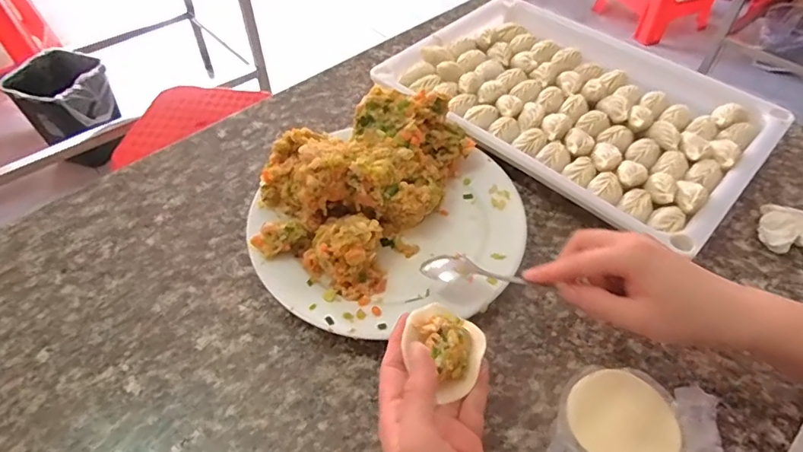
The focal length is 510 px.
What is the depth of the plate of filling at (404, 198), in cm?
44.9
